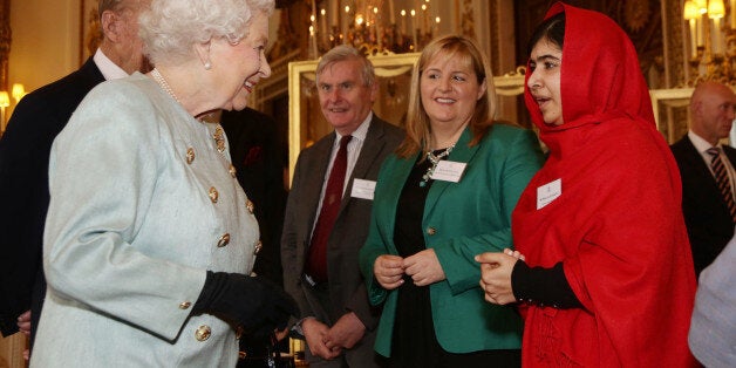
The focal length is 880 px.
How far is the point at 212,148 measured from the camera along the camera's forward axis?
6.83ft

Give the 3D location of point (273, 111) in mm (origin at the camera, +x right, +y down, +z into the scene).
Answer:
(-1213, -927, 11289)

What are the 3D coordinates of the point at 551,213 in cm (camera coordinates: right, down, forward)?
(49, 8, 232)

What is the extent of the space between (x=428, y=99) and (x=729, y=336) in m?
2.15

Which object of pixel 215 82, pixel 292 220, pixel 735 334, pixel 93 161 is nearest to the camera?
pixel 735 334

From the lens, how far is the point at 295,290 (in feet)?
12.8

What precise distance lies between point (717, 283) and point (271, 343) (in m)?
1.49

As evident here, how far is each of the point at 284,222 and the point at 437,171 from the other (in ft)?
4.20

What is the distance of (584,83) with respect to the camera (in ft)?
7.79

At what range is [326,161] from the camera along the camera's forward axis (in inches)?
161

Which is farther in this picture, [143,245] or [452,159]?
[452,159]

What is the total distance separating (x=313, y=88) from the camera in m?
5.86

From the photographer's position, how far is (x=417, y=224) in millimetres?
3055

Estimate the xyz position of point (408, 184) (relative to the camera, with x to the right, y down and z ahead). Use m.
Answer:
(0.15, 0.00, 3.17)

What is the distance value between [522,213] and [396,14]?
7925 millimetres

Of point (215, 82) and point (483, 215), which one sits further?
point (483, 215)

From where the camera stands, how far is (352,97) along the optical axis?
412 cm

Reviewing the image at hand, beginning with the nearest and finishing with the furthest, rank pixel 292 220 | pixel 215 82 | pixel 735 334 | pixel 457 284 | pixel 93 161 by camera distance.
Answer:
pixel 735 334, pixel 93 161, pixel 215 82, pixel 457 284, pixel 292 220

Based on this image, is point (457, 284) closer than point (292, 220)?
Yes

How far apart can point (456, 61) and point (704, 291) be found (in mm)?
2138

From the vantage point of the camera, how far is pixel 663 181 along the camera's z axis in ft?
7.07

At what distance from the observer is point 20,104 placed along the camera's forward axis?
2520 mm

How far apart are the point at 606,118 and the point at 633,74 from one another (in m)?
0.17
